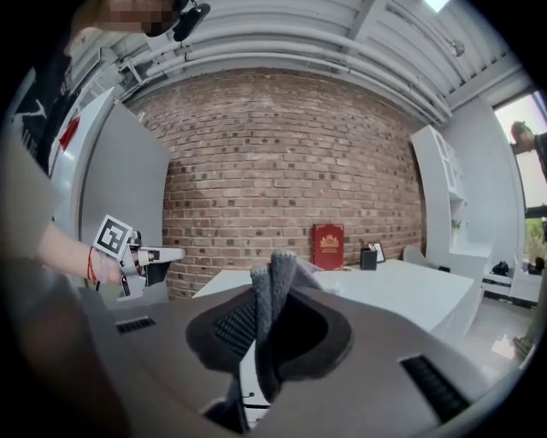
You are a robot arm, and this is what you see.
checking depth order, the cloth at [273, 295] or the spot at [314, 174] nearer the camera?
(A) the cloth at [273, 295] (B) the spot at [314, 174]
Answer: A
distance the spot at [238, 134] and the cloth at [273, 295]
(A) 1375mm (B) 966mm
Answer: B
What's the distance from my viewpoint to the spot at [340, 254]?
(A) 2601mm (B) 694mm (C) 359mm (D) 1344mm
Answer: B
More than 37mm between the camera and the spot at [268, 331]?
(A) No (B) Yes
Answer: B
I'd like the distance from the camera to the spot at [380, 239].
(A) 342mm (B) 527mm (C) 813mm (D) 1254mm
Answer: C
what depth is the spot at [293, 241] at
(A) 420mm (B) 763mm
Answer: B
